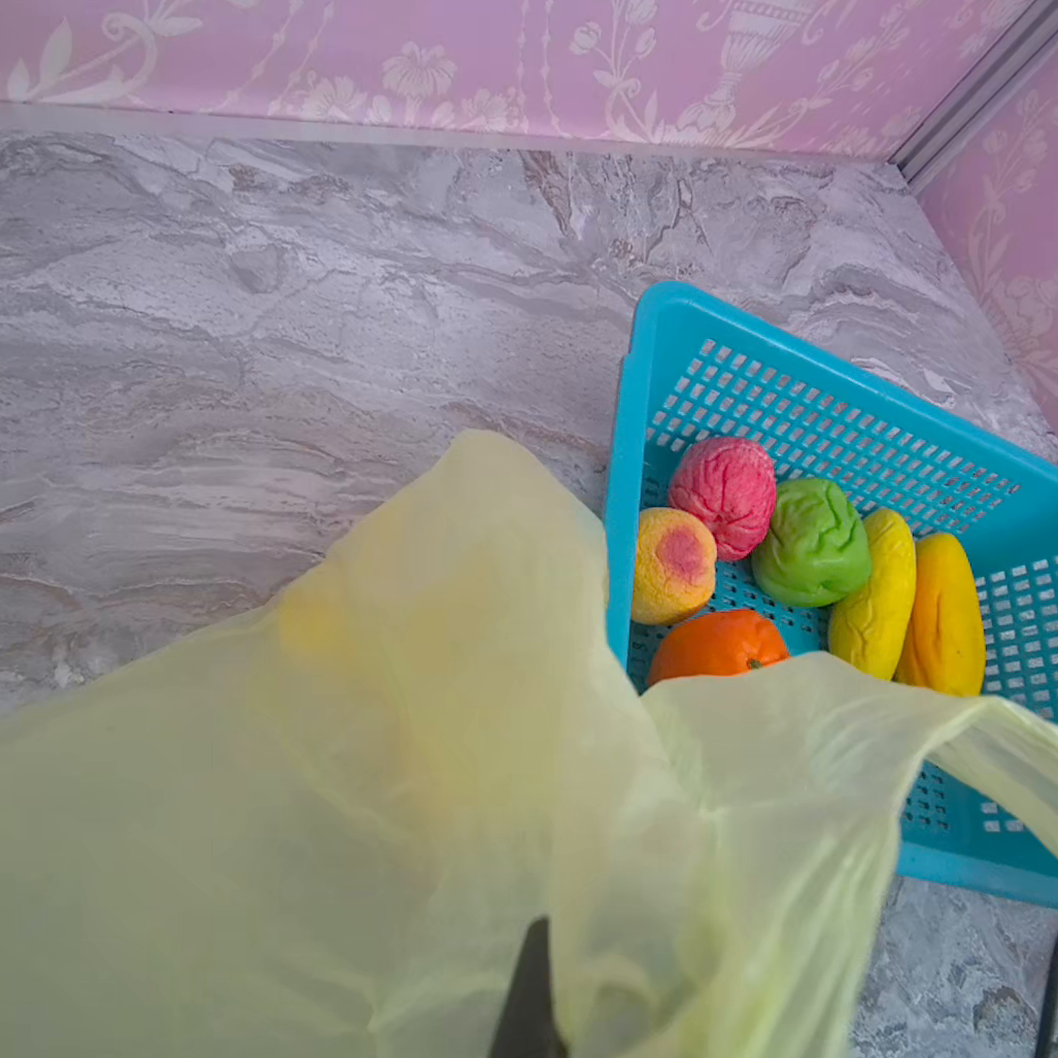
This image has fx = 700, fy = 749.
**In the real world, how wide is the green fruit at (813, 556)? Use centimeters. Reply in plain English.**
Best guess: 6.9 cm.

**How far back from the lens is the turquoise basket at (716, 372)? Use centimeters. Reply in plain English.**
About 41.3 cm from the camera.

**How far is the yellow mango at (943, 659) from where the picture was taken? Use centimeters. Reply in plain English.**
Looks like 44.5 cm.

